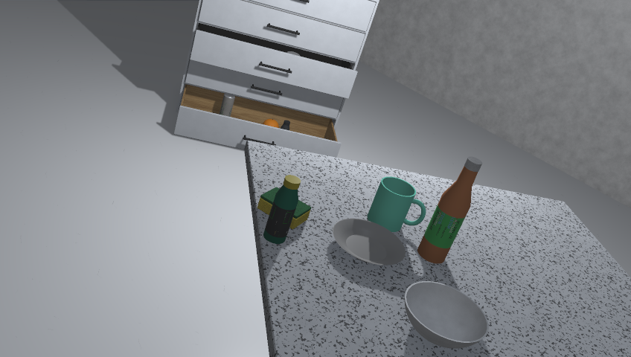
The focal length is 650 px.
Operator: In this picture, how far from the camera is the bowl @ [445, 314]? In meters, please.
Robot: About 1.17 m.
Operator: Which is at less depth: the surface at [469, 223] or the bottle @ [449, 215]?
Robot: The bottle @ [449, 215] is closer.
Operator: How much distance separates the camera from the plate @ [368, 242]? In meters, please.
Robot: Roughly 1.31 m.
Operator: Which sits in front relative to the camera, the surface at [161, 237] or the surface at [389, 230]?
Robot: The surface at [389, 230] is nearer.
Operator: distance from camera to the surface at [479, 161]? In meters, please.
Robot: I'd estimate 1.25 m.
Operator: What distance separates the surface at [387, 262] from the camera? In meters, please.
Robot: It's 1.25 m away.
